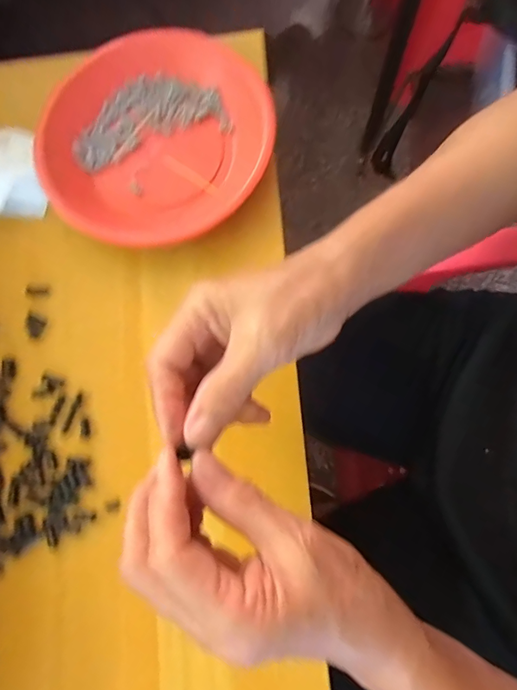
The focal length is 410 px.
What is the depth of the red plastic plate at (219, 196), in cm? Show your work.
Endpoints: (34, 140), (274, 140)
True span: about 20.5 cm
Span in the image = 274 - 34 = 240 px
Distance = focal length * true span / span in the image = 410 * 20.5 / 240 = 35.0 cm
